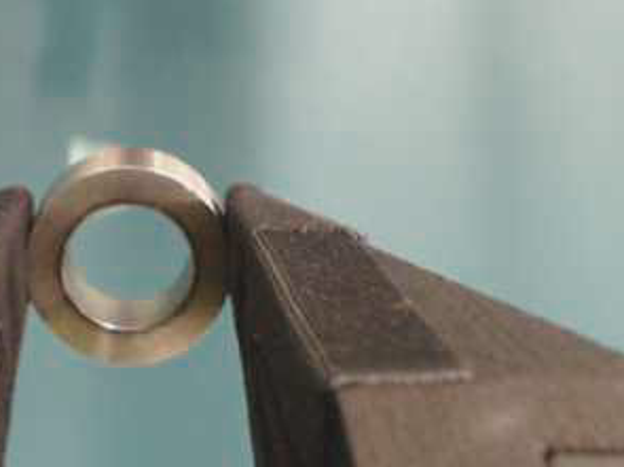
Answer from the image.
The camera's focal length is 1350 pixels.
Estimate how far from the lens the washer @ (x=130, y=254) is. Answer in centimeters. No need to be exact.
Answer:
24 centimeters
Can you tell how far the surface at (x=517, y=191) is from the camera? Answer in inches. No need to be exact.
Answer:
10 inches
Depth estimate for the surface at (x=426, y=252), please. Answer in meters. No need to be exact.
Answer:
0.25 meters
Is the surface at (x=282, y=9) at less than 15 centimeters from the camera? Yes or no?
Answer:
no
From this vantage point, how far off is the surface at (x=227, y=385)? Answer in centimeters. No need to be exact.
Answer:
24 centimeters
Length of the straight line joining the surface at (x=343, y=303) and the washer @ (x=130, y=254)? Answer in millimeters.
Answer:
141 millimeters
